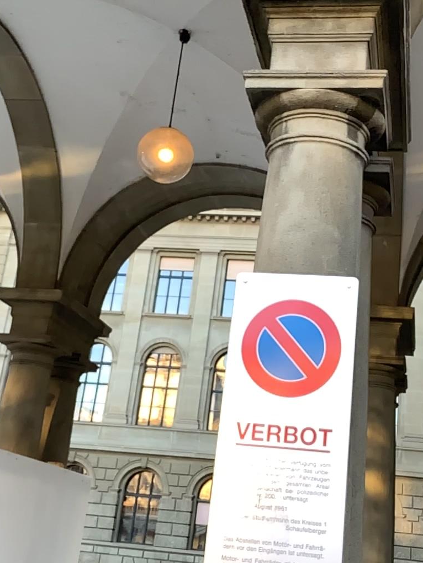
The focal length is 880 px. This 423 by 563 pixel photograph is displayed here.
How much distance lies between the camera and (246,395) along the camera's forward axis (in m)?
2.76

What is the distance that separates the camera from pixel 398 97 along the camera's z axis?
3.60 m

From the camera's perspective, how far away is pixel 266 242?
306cm

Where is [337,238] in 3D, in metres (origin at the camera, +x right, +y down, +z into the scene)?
(0.43, -0.15, 2.98)

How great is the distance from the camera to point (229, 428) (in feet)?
8.94

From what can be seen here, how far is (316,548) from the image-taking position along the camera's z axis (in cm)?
257

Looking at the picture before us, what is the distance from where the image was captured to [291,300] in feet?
9.18

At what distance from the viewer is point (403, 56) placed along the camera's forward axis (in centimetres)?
360

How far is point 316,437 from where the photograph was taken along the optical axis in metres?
2.66

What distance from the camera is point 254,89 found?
3.15 meters

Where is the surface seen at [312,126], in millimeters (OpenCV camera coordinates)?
(354, -545, 3070)
